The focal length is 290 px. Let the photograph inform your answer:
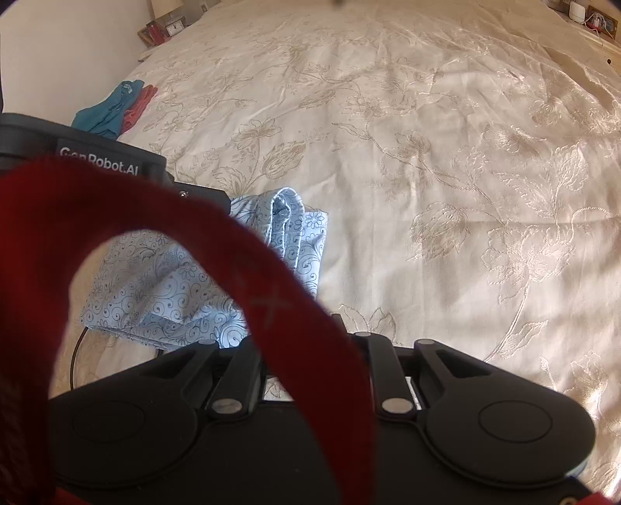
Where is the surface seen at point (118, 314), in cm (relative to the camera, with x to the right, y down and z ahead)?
(-14.2, 4.2, 17.4)

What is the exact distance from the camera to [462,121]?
29.2 cm

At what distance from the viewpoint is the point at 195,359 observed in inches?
3.02

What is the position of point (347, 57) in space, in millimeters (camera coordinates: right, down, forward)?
(60, -356, 431)

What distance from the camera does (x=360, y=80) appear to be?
37.8cm

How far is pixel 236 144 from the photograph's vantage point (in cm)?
36.3

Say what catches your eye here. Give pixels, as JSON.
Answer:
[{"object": "red strap", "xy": [272, 295]}]

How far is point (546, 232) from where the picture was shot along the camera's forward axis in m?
0.197

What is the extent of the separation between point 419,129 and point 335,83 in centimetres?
17.0

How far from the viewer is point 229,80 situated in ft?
1.579

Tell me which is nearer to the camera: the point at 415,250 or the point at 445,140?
the point at 415,250

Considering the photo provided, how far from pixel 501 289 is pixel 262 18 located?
1.036 m

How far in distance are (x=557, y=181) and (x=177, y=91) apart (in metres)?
0.714

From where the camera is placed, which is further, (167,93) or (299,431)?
(167,93)

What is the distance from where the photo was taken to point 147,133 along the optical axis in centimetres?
45.3

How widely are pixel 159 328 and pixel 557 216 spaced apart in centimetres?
34.6

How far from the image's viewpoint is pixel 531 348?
0.559 feet

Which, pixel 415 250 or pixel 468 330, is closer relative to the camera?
pixel 468 330
